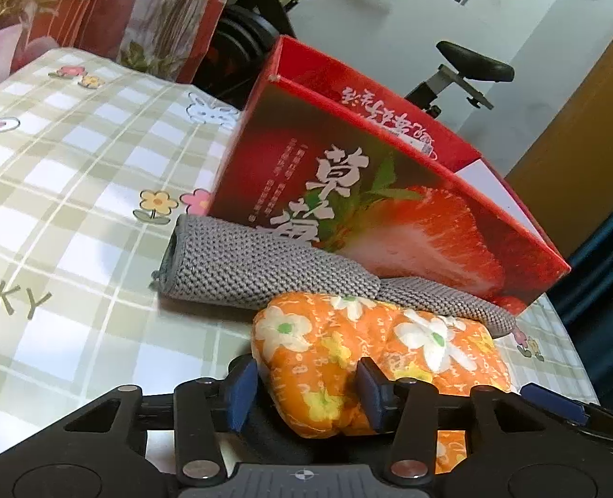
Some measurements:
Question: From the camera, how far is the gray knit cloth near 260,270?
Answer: The gray knit cloth near 260,270 sits about 20.4 centimeters away.

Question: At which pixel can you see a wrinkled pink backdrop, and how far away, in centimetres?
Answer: I can't see the wrinkled pink backdrop here.

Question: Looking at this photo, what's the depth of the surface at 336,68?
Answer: About 36.6 centimeters from the camera.

